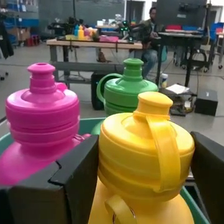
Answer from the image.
Depth of the yellow bottle at column 145, row 156 from the viewer? Answer: 82 mm
left or right of the gripper, the magenta bottle at column 43, row 133? Answer: left
Do the fingers need to come up or go down in the wrist cam's view to aim at the green bottle at column 131, row 84? Answer: up
Which direction and how far sideways to align the fingertips with the yellow bottle at column 145, row 156? Answer: 4 mm left
how much to nudge the hand left or right for the green bottle at column 131, row 84 Answer: 9 mm left
If the gripper moves 30 mm in the direction it points, is it still short of the green bottle at column 131, row 84, or not? Return a boolean. Answer: true
